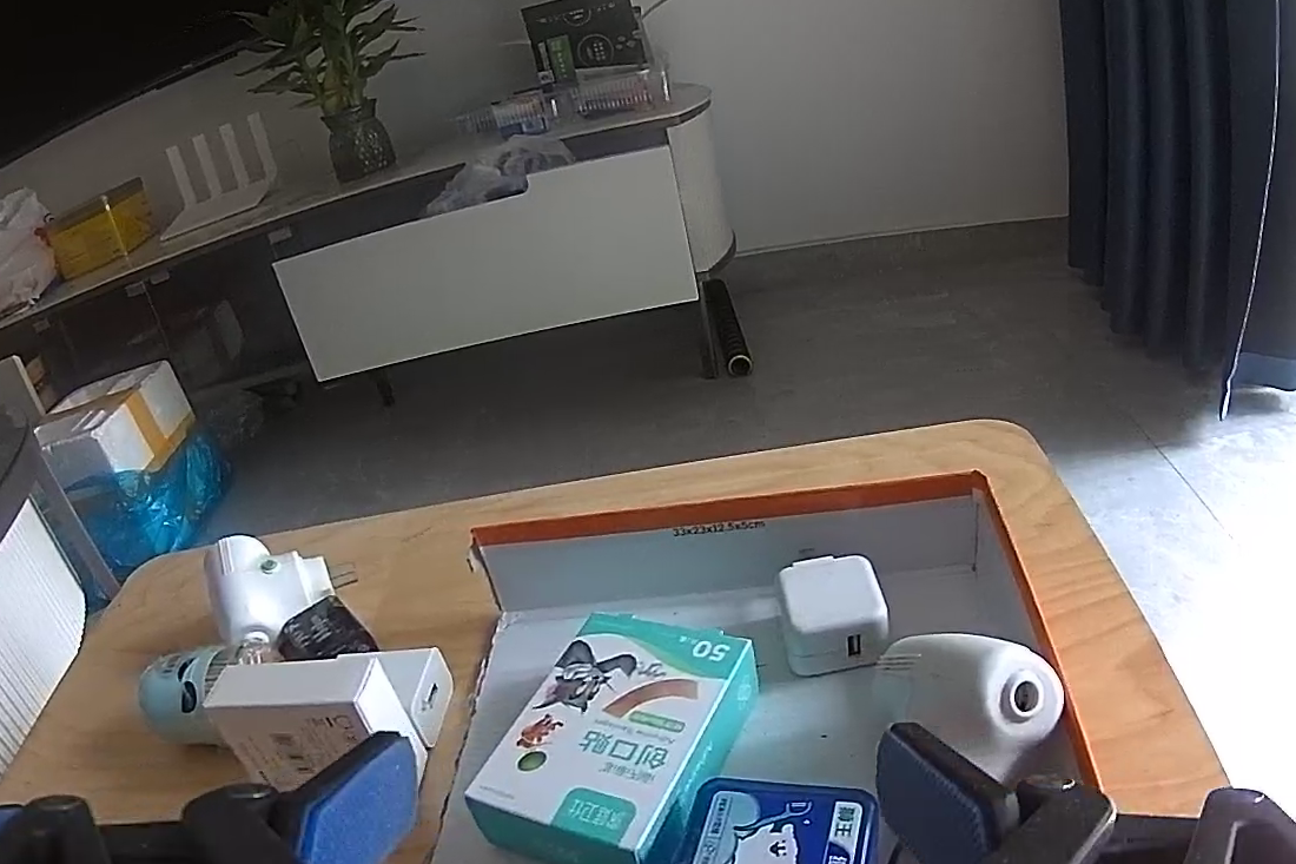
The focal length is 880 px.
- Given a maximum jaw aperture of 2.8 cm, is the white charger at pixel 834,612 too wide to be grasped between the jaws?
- Yes.
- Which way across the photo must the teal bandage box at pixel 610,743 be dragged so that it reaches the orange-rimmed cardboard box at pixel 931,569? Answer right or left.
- Right.
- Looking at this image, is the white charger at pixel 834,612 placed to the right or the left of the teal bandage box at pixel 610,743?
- Right.
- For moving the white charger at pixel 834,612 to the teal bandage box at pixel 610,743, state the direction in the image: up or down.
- Down.
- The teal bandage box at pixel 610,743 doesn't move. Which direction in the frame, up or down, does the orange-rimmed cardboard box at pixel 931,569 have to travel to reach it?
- Down.
